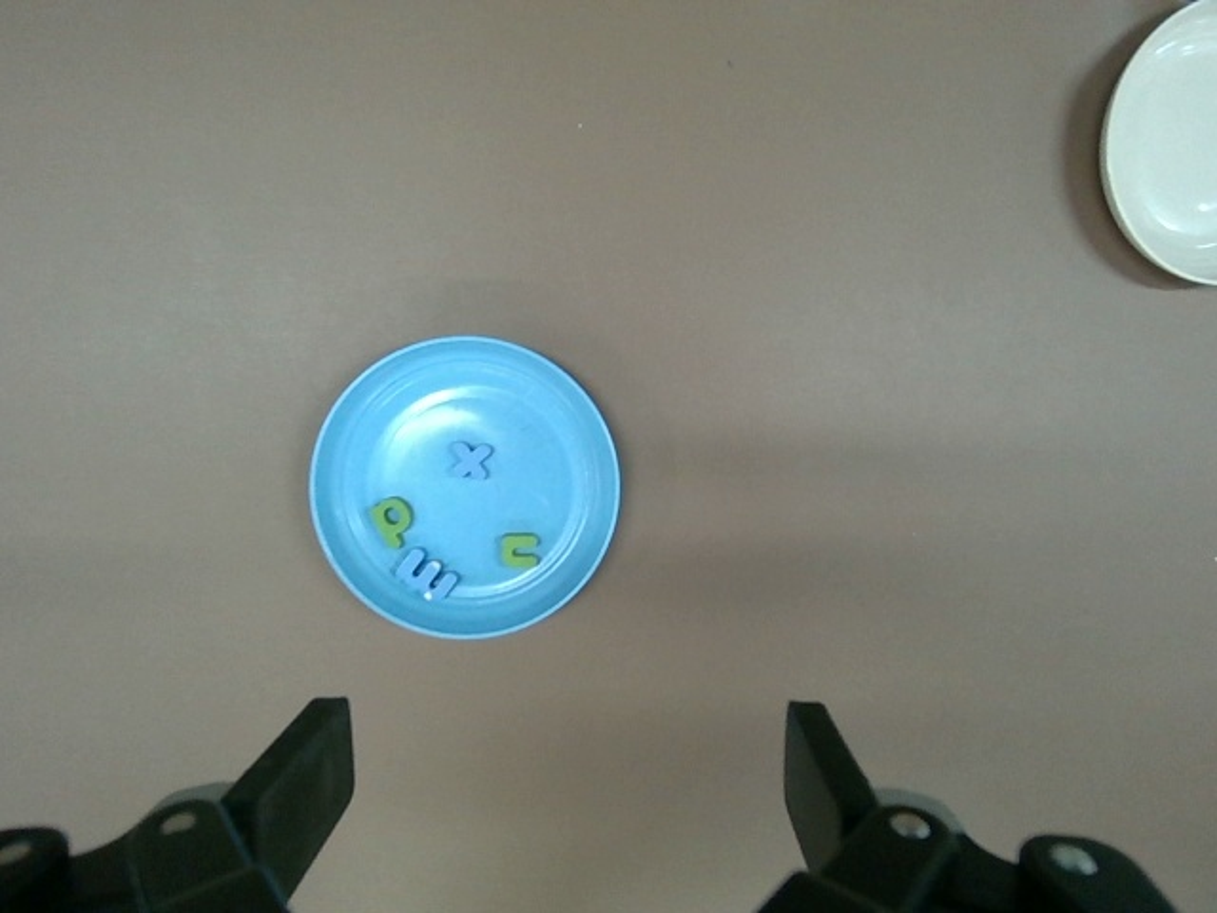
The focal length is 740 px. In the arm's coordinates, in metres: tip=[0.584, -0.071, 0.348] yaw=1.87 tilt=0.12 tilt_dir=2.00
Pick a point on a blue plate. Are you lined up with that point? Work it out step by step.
Blue plate: pixel (466, 476)
Going straight down, the gripper lands at: (539, 520)
Error right in the picture ~ -0.049 m
Error up in the picture ~ 0.032 m
Picture right, in the arm's axes = (cos(yaw), sin(yaw)) = (cos(1.87), sin(1.87)) = (-0.295, 0.956)
Picture up, in the arm's axes = (-sin(yaw), cos(yaw)) = (-0.956, -0.295)
Move = error right * picture right + error up * picture up = -0.049 * (-0.295, 0.956) + 0.032 * (-0.956, -0.295) = (-0.016, -0.056) m
Goal = tip + move = (0.584, -0.071) + (-0.016, -0.056) = (0.568, -0.127) m
Distance to move = sqrt((-0.016)**2 + (-0.056)**2) = 0.058 m
Lined up (within 0.02 m)? 0.058 >= 0.02, so no
